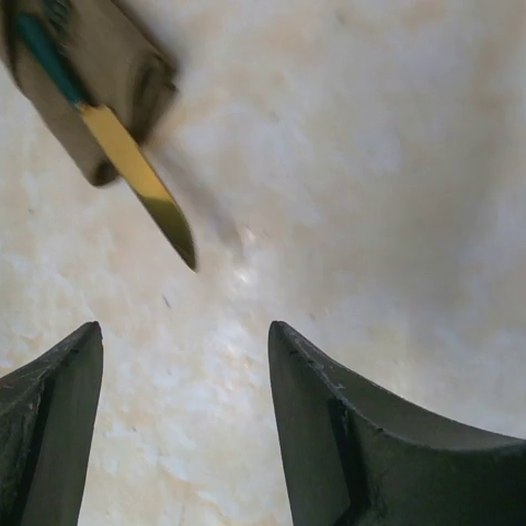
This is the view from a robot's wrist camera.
Fingertips to the knife: how far? Roughly is fine. Say it as you would aloud. -> fourteen centimetres
